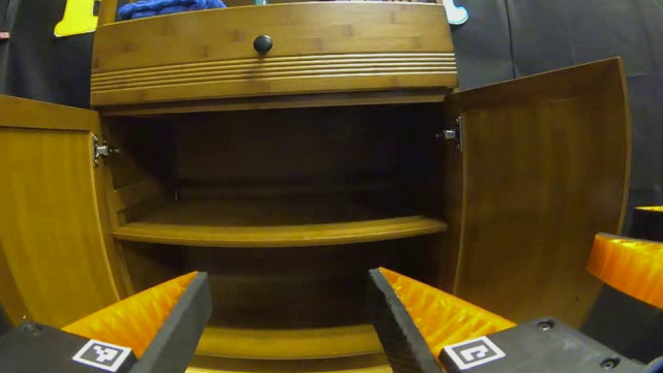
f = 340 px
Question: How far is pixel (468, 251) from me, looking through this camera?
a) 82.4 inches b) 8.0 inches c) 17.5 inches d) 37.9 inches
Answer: c

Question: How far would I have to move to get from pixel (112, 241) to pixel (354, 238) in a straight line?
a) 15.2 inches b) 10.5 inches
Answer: a

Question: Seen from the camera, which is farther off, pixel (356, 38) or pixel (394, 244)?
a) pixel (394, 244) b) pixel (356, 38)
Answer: a

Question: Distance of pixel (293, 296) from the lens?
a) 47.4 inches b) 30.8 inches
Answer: b

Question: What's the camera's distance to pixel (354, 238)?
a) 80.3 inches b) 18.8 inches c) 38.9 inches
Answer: b

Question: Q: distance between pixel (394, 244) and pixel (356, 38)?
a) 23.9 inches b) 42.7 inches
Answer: a

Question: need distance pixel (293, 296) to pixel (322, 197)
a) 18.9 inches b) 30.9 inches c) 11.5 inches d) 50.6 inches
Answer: c

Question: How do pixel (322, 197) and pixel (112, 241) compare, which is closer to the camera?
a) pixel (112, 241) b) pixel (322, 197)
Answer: a

